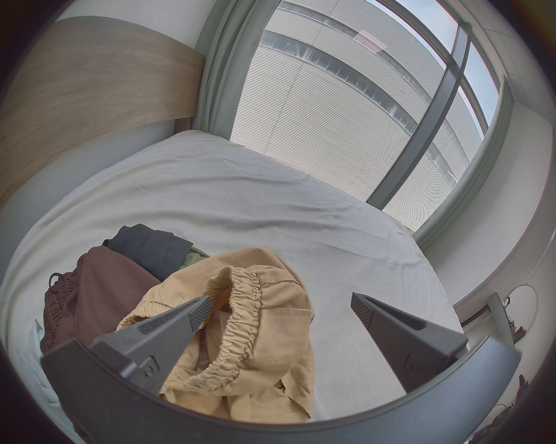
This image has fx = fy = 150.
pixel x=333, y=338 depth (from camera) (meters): 0.246
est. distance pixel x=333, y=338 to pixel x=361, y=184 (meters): 1.296
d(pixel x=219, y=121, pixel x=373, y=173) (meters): 1.277
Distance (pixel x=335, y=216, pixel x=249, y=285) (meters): 0.604
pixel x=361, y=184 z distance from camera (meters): 1.220
